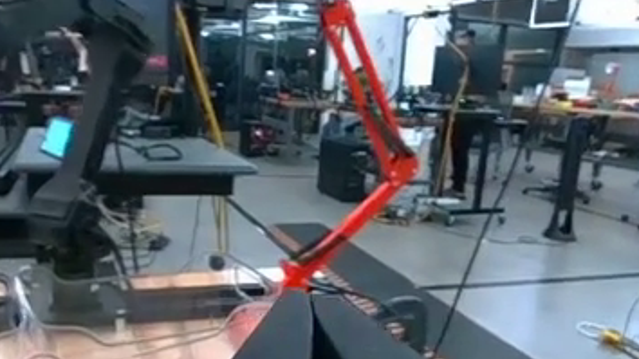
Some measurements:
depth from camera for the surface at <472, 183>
194.7 inches.
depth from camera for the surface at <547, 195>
227.9 inches.
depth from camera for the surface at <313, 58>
225.8 inches.
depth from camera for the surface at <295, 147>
230.0 inches.
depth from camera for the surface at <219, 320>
30.5 inches.
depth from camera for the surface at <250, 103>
223.0 inches.
